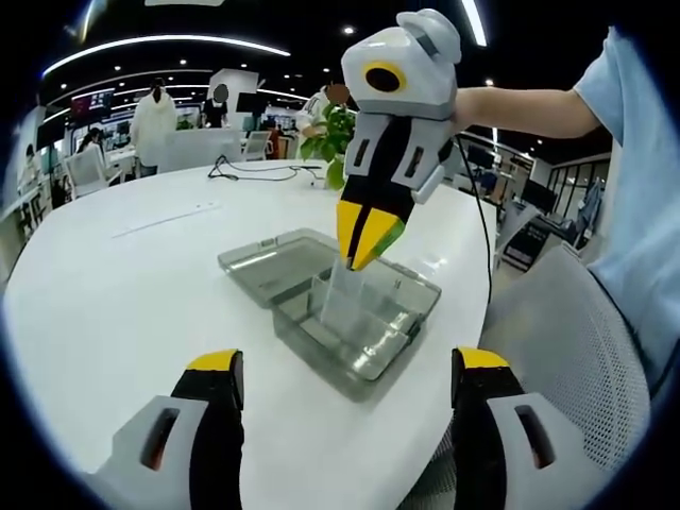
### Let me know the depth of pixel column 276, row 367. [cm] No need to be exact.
Roughly 18 cm.

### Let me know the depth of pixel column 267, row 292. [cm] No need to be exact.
Roughly 22 cm.

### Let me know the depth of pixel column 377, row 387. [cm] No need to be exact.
Roughly 18 cm.

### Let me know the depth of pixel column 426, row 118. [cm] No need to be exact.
Roughly 14 cm.

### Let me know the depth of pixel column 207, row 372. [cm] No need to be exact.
Roughly 7 cm.

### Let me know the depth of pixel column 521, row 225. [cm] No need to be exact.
Roughly 103 cm.

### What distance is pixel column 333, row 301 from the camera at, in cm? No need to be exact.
Roughly 21 cm.

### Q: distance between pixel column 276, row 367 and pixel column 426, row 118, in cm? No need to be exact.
Roughly 24 cm.

